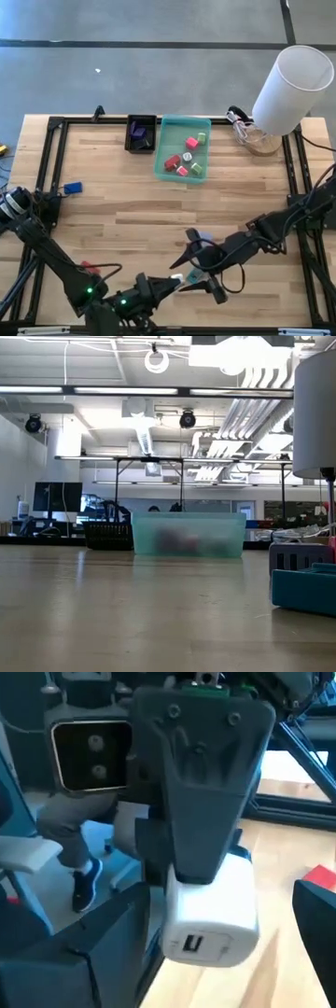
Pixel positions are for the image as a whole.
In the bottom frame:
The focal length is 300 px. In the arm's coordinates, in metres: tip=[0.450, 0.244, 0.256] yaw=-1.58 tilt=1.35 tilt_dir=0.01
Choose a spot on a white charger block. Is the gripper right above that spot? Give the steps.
White charger block: pixel (207, 910)
Spot straight below the gripper: (228, 891)
Gap right in the picture: about -0.007 m
Gap up in the picture: about -0.010 m
Picture right, in the arm's axes = (cos(yaw), sin(yaw)) = (cos(-1.58), sin(-1.58)) = (-0.009, -1.000)
Picture up, in the arm's axes = (-sin(yaw), cos(yaw)) = (1.000, -0.009)
Move = gap right * picture right + gap up * picture up = -0.007 * (-0.009, -1.000) + (-0.010) * (1.000, -0.009) = (-0.010, 0.007) m
New position = tip + move = (0.450, 0.244) + (-0.010, 0.007) = (0.440, 0.251) m
Distance to move = sqrt((-0.010)^2 + 0.007^2) = 0.012 m
Lined up (within 0.02 m)? 0.012 < 0.02, so yes
